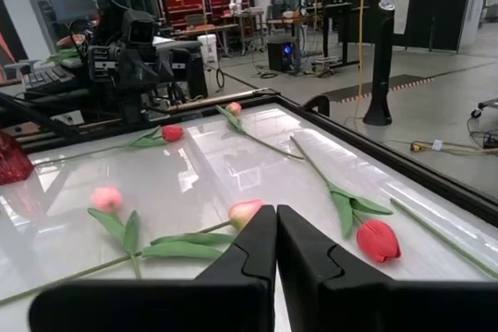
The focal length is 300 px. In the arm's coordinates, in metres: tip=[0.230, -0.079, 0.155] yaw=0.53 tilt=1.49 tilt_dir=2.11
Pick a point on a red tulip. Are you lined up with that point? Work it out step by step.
Red tulip: at (376, 236)
Where the gripper would land, going straight down: below the image
Error right in the image: about 0.102 m
Error up in the image: about 0.146 m
Image right, in the arm's axes = (cos(yaw), sin(yaw)) = (cos(0.53), sin(0.53)) = (0.863, 0.506)
Image up, in the arm's axes = (-sin(yaw), cos(yaw)) = (-0.506, 0.863)
Move = error right * image right + error up * image up = 0.102 * (0.863, 0.506) + 0.146 * (-0.506, 0.863) = (0.014, 0.178) m
Target = tip + move = (0.230, -0.079) + (0.014, 0.178) = (0.244, 0.099) m
Distance to move = sqrt(0.014^2 + 0.178^2) = 0.179 m
Lined up (within 0.02 m)? 0.179 >= 0.02, so no
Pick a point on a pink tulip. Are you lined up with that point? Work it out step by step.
Pink tulip: at (242, 211)
Where the gripper would land, going straight down: below the image
Error right in the image: about -0.030 m
Error up in the image: about 0.194 m
Image right, in the arm's axes = (cos(yaw), sin(yaw)) = (cos(0.53), sin(0.53)) = (0.863, 0.506)
Image up, in the arm's axes = (-sin(yaw), cos(yaw)) = (-0.506, 0.863)
Move = error right * image right + error up * image up = -0.030 * (0.863, 0.506) + 0.194 * (-0.506, 0.863) = (-0.124, 0.152) m
Target = tip + move = (0.230, -0.079) + (-0.124, 0.152) = (0.106, 0.073) m
Distance to move = sqrt((-0.124)^2 + 0.152^2) = 0.196 m
Lined up (within 0.02 m)? 0.196 >= 0.02, so no
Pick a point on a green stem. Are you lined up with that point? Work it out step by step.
Green stem: at (480, 264)
Where the gripper would land, going straight down: below the image
Error right in the image: about 0.187 m
Error up in the image: about 0.115 m
Image right, in the arm's axes = (cos(yaw), sin(yaw)) = (cos(0.53), sin(0.53)) = (0.863, 0.506)
Image up, in the arm's axes = (-sin(yaw), cos(yaw)) = (-0.506, 0.863)
Move = error right * image right + error up * image up = 0.187 * (0.863, 0.506) + 0.115 * (-0.506, 0.863) = (0.103, 0.194) m
Target = tip + move = (0.230, -0.079) + (0.103, 0.194) = (0.333, 0.115) m
Distance to move = sqrt(0.103^2 + 0.194^2) = 0.220 m
Lined up (within 0.02 m)? 0.220 >= 0.02, so no
